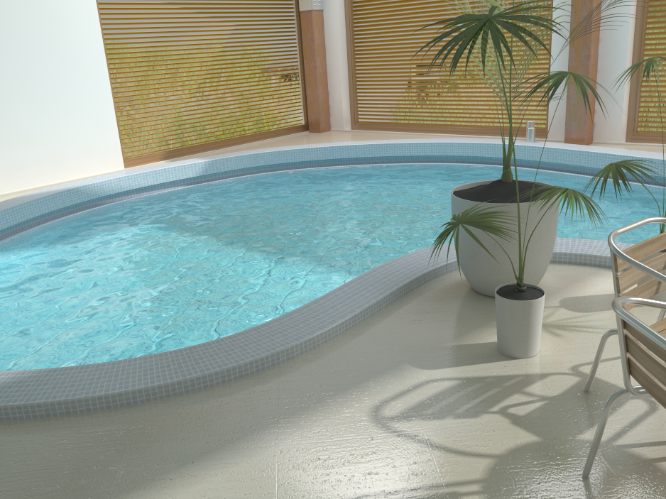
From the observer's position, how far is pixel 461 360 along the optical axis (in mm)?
3212

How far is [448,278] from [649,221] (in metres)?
1.64

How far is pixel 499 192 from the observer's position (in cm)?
377

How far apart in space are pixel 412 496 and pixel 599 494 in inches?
26.0

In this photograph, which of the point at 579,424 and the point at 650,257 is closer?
the point at 579,424

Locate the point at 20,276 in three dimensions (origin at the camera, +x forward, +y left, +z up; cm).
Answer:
(578, 286, -25)

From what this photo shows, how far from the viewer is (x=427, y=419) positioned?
2734 mm

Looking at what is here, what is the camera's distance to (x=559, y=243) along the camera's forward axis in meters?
4.63

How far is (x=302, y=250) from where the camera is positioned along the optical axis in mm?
5985

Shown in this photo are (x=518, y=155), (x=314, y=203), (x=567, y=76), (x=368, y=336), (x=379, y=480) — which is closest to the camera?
(x=379, y=480)

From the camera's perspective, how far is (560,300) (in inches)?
151

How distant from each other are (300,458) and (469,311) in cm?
165

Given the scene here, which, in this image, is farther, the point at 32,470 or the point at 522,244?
the point at 522,244

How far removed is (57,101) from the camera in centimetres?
844

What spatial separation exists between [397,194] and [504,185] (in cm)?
407

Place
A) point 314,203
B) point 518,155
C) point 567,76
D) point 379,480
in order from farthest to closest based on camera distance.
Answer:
1. point 518,155
2. point 314,203
3. point 567,76
4. point 379,480

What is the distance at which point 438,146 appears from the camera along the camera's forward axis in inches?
376

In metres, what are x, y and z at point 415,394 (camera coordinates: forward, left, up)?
(2.94, -0.38, -0.68)

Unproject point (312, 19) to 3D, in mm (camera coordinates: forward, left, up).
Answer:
(11357, 364, 4142)

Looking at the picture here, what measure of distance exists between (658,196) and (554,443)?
5.46 metres

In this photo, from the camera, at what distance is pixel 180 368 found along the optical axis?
3.17 m

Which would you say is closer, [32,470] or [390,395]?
[32,470]

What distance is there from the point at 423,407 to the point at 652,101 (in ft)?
25.4
